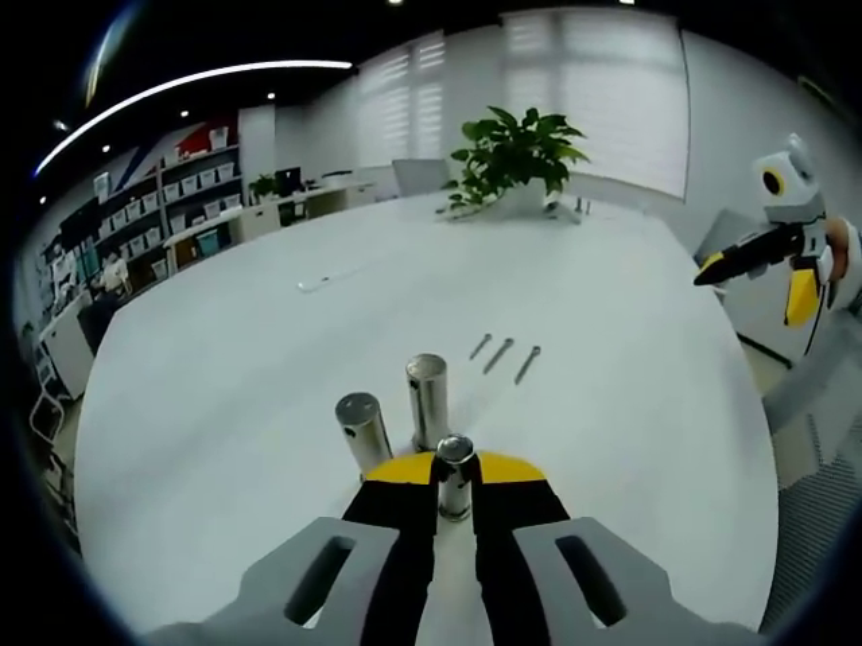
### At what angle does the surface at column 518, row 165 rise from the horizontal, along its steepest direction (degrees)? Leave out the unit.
69

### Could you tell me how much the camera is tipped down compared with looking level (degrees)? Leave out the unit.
32

